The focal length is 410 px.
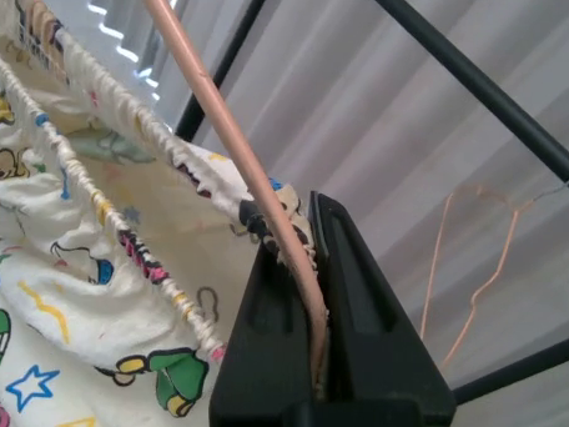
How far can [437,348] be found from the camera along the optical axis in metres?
1.234

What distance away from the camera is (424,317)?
125.2cm

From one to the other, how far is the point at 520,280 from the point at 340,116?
2.296 ft

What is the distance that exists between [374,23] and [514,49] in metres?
0.394

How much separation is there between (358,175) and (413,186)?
18.6cm

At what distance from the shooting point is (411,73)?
1.137 m

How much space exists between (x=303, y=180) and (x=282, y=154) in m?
0.138

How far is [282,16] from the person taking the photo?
4.581 ft

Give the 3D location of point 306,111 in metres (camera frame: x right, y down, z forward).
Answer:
(0.073, -0.352, 1.405)

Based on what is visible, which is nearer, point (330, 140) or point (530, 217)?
point (530, 217)

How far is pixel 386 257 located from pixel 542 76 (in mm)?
639

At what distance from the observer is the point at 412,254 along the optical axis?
1.243 metres

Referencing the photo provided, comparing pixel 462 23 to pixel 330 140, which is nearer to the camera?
pixel 462 23

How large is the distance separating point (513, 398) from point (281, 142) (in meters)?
1.080

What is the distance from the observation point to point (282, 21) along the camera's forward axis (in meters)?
1.401

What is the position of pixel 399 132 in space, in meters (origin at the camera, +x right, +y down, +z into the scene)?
(0.334, -0.235, 1.193)

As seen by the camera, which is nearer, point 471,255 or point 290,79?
point 471,255

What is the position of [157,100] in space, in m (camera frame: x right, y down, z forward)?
(-0.614, -0.547, 1.937)

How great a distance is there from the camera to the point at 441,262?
118.6 cm

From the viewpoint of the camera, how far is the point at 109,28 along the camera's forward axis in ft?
6.829

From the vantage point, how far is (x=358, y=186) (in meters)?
1.323
